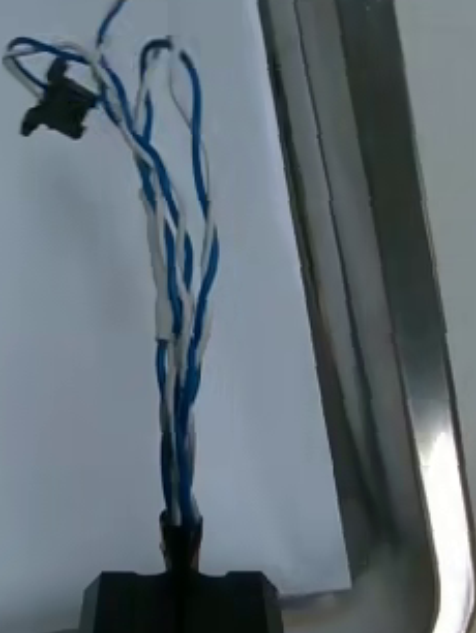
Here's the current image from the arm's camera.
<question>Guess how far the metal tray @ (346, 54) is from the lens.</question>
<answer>164 mm</answer>
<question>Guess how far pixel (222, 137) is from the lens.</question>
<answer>195 mm</answer>
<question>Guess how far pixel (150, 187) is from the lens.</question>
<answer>196 mm</answer>
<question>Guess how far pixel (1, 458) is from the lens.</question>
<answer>214 mm</answer>
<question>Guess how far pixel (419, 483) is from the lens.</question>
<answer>195 mm</answer>
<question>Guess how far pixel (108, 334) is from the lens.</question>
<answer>207 mm</answer>
